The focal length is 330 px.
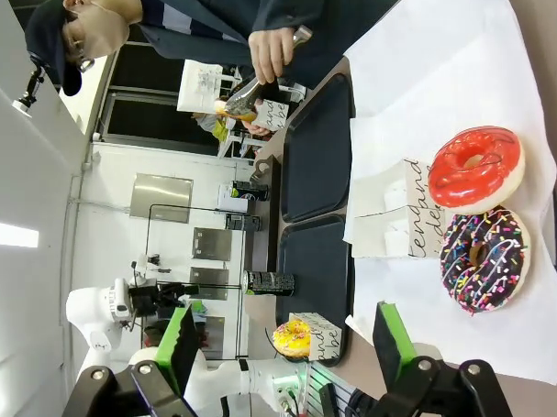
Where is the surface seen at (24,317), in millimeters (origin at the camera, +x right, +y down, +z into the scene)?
(-2302, 974, 2295)

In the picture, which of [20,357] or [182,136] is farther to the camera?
[182,136]

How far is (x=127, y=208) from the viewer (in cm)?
372.7

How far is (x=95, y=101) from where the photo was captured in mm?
3606

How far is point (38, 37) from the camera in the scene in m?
0.44

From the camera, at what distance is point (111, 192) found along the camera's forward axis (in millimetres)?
3719

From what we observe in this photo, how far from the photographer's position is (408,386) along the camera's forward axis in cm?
8.0

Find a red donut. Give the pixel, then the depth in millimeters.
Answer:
(476, 168), 227 millimeters

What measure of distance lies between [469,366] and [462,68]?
0.31 meters

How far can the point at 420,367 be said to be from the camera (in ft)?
0.29

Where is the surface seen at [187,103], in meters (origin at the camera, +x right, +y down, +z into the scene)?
(-0.735, -0.865, 2.576)

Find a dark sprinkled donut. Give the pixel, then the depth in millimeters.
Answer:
(484, 257), 231 millimeters

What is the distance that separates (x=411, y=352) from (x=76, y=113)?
435.4 centimetres

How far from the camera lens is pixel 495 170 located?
0.21m

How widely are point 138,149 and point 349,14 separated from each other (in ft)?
12.57

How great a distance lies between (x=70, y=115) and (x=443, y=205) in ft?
12.84

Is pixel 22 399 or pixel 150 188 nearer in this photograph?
pixel 22 399

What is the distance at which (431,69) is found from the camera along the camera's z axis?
1.094 feet

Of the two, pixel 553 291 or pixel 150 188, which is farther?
pixel 150 188
